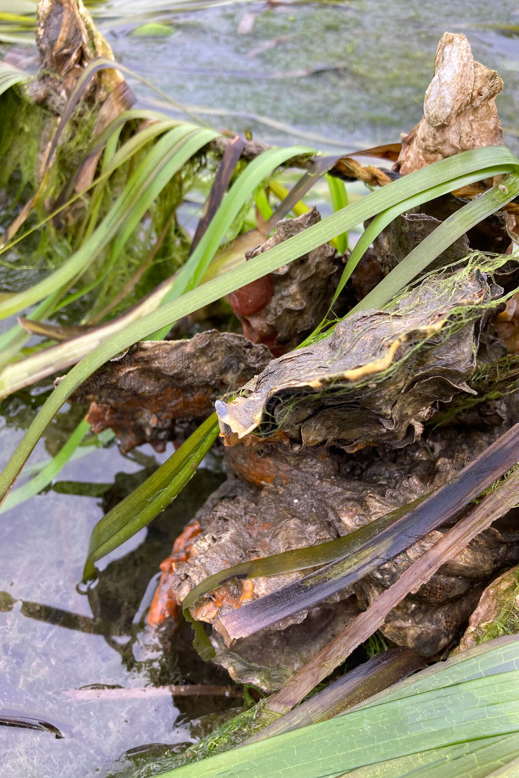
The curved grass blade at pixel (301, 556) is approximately 0.7 cm in width.
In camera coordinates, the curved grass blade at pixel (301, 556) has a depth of 23.8 cm.
